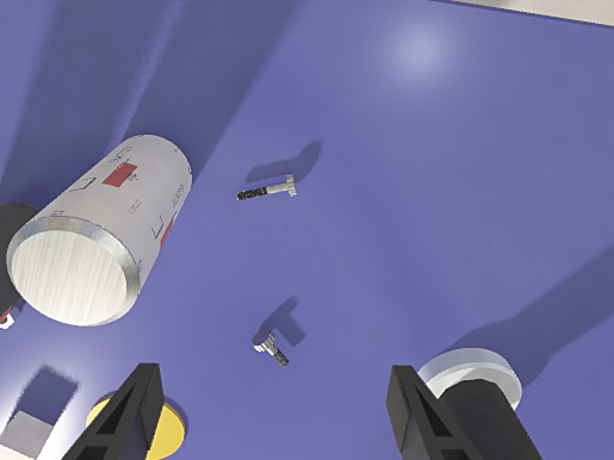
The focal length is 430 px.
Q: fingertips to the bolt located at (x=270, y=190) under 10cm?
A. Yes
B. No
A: B. No
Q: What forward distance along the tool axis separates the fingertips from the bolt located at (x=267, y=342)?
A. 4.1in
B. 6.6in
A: B. 6.6in
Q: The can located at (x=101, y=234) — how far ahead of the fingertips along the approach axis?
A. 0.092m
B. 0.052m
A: B. 0.052m
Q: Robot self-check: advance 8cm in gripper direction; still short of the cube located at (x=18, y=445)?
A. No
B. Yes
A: B. Yes
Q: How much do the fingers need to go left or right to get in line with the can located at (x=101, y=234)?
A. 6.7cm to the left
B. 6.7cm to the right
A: A. 6.7cm to the left
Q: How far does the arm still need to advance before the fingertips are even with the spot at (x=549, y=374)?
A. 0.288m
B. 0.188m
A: B. 0.188m
